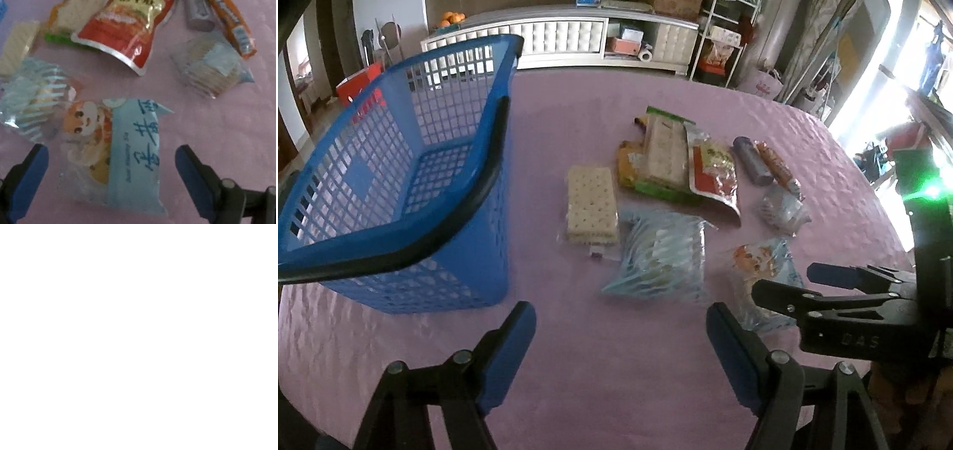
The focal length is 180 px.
What depth does the camera see the pale blue cartoon packet at (114, 159) at (m)? No need to be exact. Number only.
0.11
Estimate the distance between the camera and the red pouch at (129, 20). Use m. No need to be exact. Number only.
0.16
I want to know how far point (180, 47) is from the camera. Use m. No need to be exact. Number only.
0.18
Using depth, how far is point (199, 127) from the pale blue cartoon packet at (114, 159) (m)? No need to be exact. Number only.
0.08
Say the depth of point (111, 73). Use m. No need to be exact. Number only.
0.17
Given 0.1 m, is point (203, 142) nearer the camera than that? Write 1 for yes and 0 for no.
0
